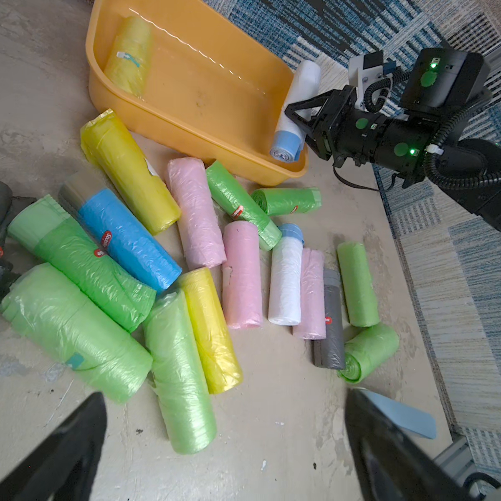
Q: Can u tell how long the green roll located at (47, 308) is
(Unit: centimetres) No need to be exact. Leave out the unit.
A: 13
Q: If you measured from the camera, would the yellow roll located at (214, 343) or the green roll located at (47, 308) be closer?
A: green roll
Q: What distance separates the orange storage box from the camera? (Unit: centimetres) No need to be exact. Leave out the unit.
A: 50
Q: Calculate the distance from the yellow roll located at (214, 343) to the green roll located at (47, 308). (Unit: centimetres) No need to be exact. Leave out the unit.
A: 16
